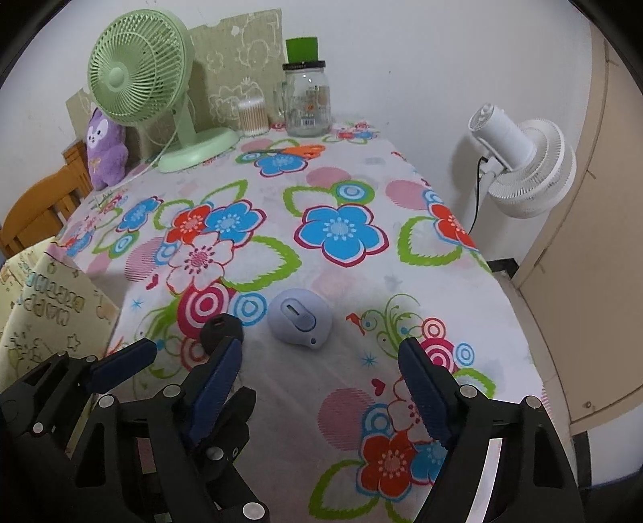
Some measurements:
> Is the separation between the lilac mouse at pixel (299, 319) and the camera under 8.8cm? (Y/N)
N
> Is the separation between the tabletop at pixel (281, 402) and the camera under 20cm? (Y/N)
Y
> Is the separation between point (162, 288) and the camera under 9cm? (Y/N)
N
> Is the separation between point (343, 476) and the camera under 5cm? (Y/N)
N
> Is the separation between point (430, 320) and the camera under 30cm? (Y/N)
Y
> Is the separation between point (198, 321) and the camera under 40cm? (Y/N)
Y
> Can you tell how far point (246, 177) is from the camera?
29.9cm
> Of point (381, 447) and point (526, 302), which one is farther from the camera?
Point (526, 302)
